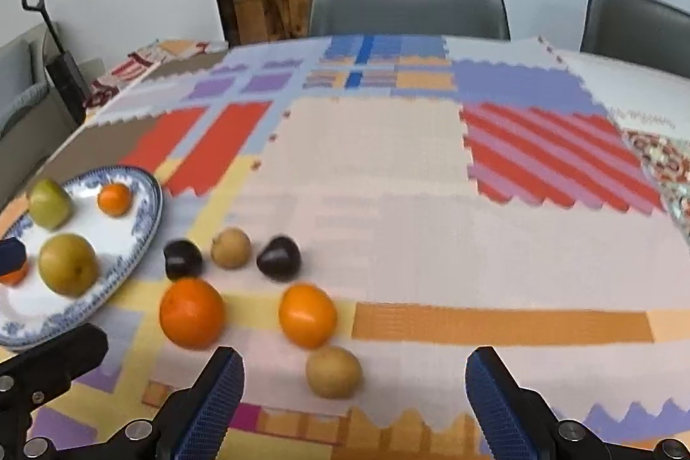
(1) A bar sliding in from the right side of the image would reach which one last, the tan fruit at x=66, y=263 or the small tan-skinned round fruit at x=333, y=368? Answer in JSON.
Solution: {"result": "the tan fruit"}
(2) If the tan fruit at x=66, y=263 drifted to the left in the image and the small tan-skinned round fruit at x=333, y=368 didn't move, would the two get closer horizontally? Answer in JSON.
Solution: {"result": "no"}
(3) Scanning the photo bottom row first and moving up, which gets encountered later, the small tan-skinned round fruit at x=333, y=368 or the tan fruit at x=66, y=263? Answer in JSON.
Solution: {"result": "the tan fruit"}
